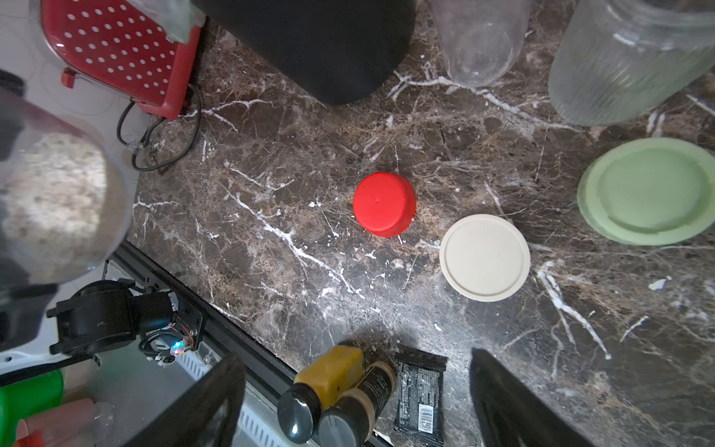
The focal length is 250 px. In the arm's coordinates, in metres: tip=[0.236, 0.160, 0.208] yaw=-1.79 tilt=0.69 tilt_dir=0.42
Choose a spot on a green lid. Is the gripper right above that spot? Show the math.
Green lid: pixel (650, 192)
Where the gripper would land: (438, 285)
Error right in the picture ≈ 0.166 m
Error up in the picture ≈ 0.084 m
Picture right, in the arm's axes = (cos(yaw), sin(yaw)) = (cos(-1.79), sin(-1.79)) = (-0.217, -0.976)
Picture up, in the arm's axes = (-sin(yaw), cos(yaw)) = (0.976, -0.217)
Move = error right × picture right + error up × picture up = 0.166 × (-0.217, -0.976) + 0.084 × (0.976, -0.217) = (0.046, -0.180) m
New position = tip + move = (0.236, 0.160) + (0.046, -0.180) = (0.282, -0.020) m
Distance to move = √(0.046² + (-0.180)²) = 0.186 m
Lined up (within 0.02 m)? 0.186 ≥ 0.02, so no
